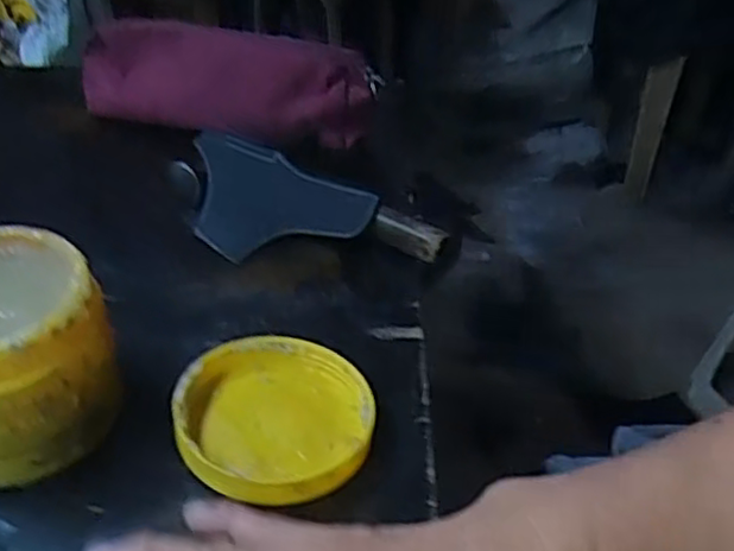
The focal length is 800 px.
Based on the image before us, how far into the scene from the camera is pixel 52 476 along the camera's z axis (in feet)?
1.212

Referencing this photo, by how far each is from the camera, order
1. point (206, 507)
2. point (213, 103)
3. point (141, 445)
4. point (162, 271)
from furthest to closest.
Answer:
point (213, 103), point (162, 271), point (141, 445), point (206, 507)

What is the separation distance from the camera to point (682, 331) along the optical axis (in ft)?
4.987

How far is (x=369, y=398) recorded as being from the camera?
0.397 m

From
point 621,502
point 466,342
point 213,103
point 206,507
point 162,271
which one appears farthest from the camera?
point 466,342

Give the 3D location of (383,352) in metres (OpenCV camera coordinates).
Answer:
(0.009, 0.042, 0.445)

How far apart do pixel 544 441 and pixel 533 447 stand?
0.021 meters

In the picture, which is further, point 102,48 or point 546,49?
point 546,49

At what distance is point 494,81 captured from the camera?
194.8 cm

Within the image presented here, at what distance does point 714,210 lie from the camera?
5.987 ft

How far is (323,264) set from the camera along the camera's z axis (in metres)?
0.501

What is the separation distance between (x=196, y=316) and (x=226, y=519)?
15.9cm

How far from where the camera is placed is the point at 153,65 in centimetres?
60.3

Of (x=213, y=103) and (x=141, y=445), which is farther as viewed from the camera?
(x=213, y=103)

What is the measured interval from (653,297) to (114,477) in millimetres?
1401

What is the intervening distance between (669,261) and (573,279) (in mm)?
249

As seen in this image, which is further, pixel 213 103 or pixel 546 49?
pixel 546 49

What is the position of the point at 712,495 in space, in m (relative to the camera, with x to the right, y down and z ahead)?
(0.130, 0.083, 0.305)

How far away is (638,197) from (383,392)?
1.586 m

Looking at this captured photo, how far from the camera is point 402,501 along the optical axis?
1.222ft

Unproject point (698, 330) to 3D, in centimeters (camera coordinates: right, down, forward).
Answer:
(62.8, 10.4, 152.6)

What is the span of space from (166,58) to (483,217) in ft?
4.264

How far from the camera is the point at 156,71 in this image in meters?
0.605
